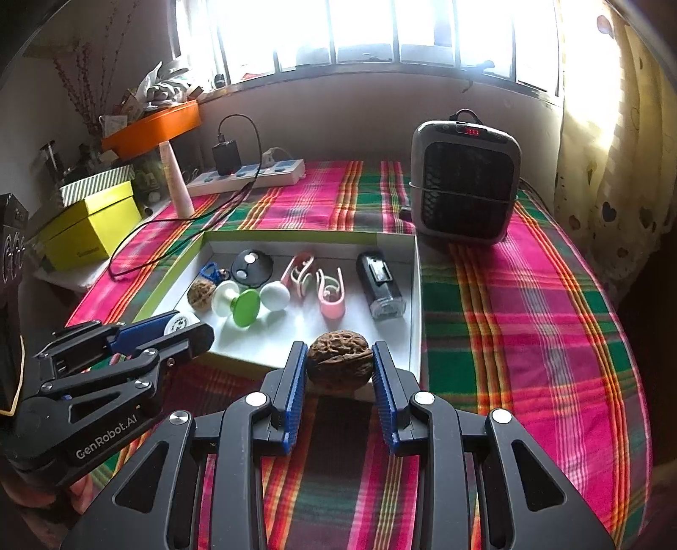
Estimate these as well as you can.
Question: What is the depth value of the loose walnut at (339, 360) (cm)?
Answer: 10.2 centimeters.

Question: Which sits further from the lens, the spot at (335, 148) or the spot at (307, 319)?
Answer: The spot at (335, 148).

